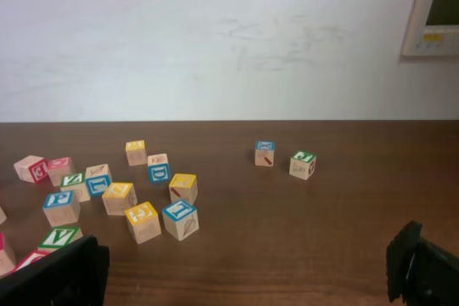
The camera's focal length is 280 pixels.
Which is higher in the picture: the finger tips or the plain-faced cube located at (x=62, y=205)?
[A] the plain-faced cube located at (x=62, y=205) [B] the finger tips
[A] the plain-faced cube located at (x=62, y=205)
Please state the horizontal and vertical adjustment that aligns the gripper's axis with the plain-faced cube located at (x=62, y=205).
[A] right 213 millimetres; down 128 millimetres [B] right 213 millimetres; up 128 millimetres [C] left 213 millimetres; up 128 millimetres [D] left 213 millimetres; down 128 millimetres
[D] left 213 millimetres; down 128 millimetres
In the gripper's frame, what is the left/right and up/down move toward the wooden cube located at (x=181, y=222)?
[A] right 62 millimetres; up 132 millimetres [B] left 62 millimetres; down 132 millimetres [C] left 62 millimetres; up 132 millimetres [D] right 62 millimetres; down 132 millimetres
[B] left 62 millimetres; down 132 millimetres
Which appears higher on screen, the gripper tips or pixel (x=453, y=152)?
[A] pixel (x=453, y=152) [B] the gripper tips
[A] pixel (x=453, y=152)
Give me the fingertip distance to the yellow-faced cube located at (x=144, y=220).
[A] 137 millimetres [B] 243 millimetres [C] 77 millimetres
[B] 243 millimetres
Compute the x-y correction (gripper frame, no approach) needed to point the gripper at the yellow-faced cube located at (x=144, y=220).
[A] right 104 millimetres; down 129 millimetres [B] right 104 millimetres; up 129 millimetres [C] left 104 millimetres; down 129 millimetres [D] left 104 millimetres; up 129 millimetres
[C] left 104 millimetres; down 129 millimetres
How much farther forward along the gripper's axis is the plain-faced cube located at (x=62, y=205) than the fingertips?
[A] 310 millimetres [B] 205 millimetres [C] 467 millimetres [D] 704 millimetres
[B] 205 millimetres
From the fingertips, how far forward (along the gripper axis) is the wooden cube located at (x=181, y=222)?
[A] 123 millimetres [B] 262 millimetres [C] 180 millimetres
[C] 180 millimetres
